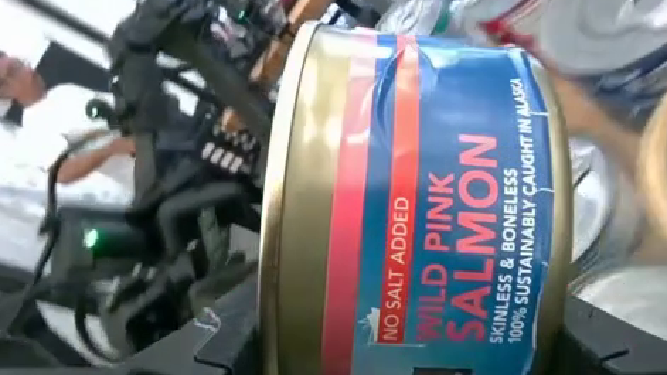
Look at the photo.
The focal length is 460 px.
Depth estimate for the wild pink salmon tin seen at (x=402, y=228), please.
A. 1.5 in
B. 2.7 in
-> B
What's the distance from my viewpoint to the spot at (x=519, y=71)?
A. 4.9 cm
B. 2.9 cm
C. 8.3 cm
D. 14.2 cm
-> C
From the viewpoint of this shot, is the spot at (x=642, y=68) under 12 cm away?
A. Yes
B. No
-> B
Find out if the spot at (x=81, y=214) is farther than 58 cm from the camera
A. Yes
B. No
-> B
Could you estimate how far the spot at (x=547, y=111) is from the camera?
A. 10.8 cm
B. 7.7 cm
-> B
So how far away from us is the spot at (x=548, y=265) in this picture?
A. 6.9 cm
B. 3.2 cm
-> A
